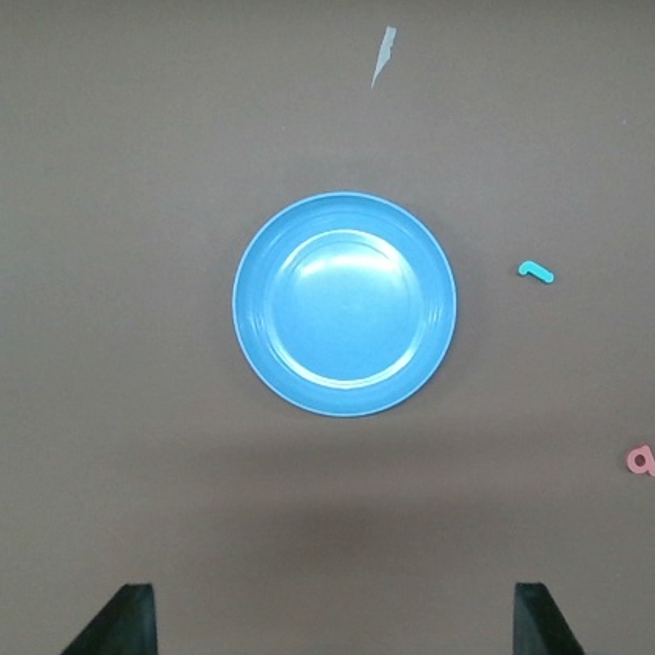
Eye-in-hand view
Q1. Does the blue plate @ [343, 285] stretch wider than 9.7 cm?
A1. yes

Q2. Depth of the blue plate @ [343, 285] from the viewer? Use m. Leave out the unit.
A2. 0.551

